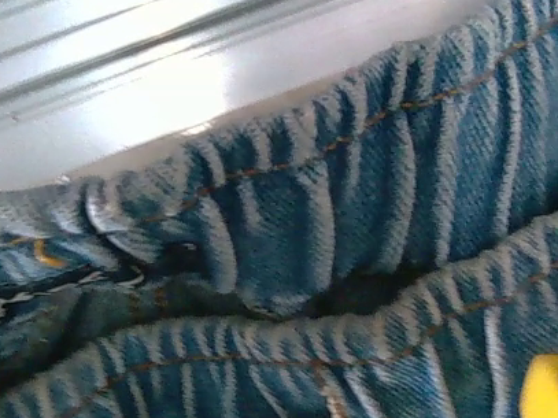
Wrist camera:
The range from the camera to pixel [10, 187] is 14 centimeters.
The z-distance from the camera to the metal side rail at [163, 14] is 15 centimeters.
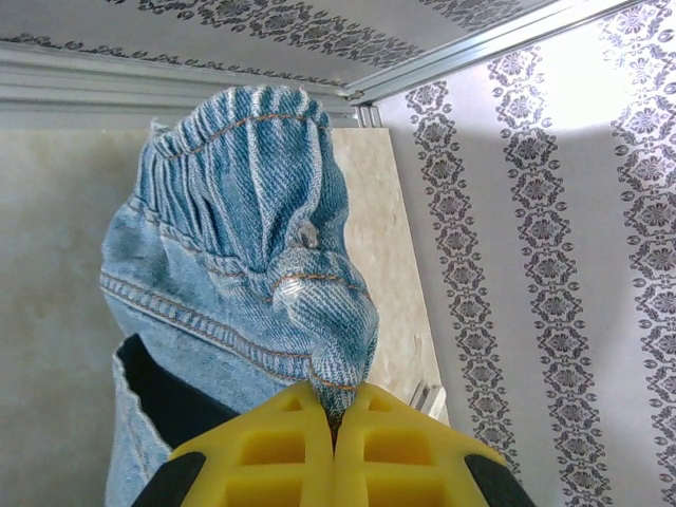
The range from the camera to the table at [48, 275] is 28 centimeters.
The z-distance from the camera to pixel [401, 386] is 64 centimeters.
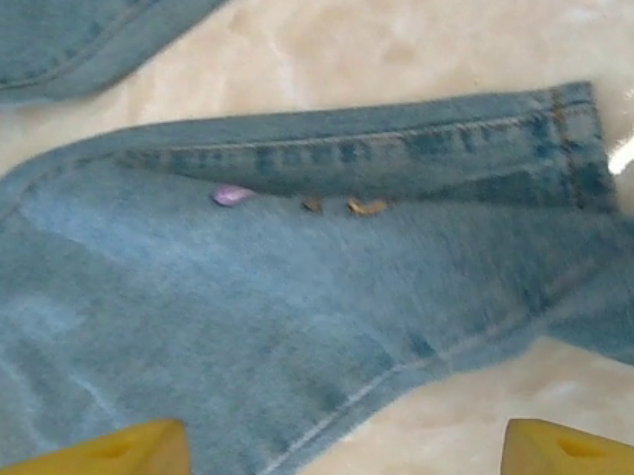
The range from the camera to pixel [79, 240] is 31 centimeters.
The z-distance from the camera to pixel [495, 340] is 22 centimeters.
